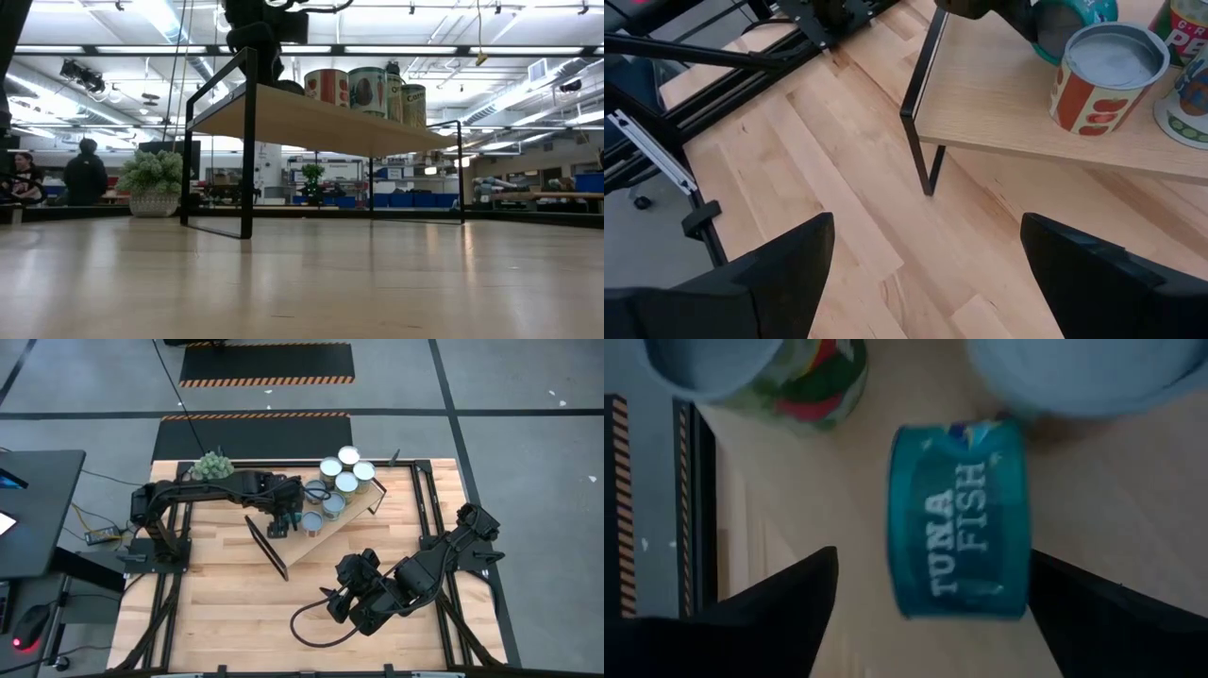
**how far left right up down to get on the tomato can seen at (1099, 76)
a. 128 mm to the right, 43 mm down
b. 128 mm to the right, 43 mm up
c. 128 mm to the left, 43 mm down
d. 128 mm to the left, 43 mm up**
b. 128 mm to the right, 43 mm up

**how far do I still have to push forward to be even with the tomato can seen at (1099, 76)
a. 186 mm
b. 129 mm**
b. 129 mm

